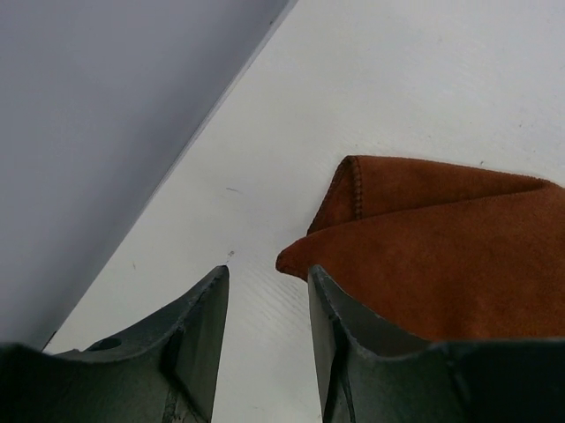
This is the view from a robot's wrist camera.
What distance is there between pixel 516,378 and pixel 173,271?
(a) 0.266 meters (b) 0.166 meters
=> a
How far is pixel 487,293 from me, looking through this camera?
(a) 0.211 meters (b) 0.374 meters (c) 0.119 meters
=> a
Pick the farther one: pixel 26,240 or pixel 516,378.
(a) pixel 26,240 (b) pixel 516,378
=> a
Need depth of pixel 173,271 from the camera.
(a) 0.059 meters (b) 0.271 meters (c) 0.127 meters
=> b
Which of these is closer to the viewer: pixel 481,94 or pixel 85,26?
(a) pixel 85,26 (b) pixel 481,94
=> a
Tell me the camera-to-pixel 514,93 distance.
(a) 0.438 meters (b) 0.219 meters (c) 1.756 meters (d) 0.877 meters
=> b
